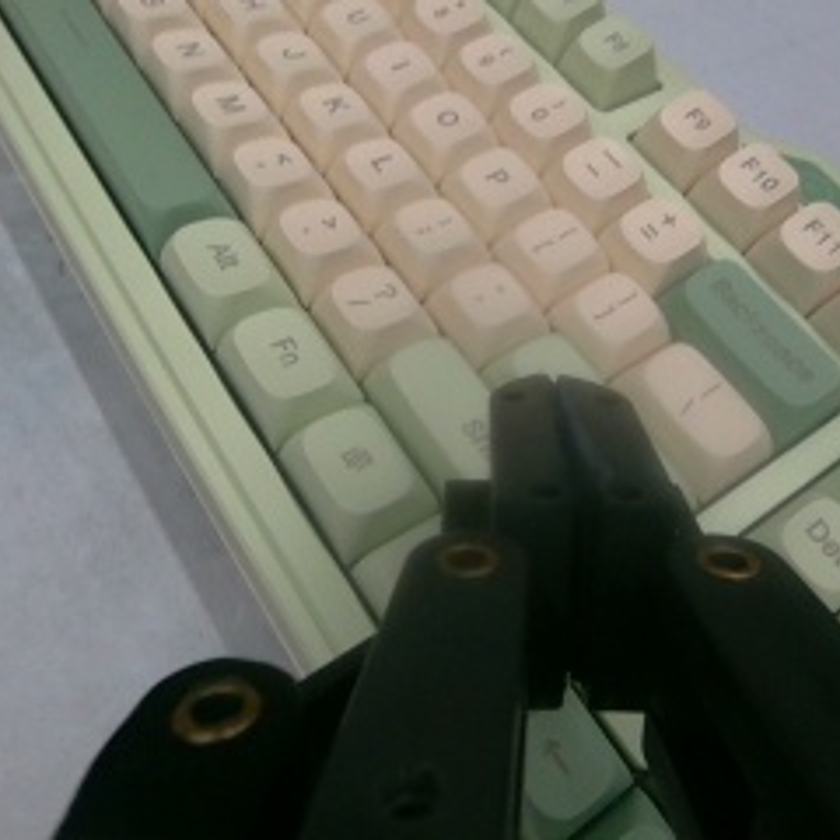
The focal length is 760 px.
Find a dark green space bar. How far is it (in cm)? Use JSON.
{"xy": [162, 183], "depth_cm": 14.2}
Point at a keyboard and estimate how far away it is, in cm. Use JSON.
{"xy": [397, 201], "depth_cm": 14.9}
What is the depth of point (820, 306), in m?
0.15
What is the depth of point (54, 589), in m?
0.13
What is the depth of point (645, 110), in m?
0.17
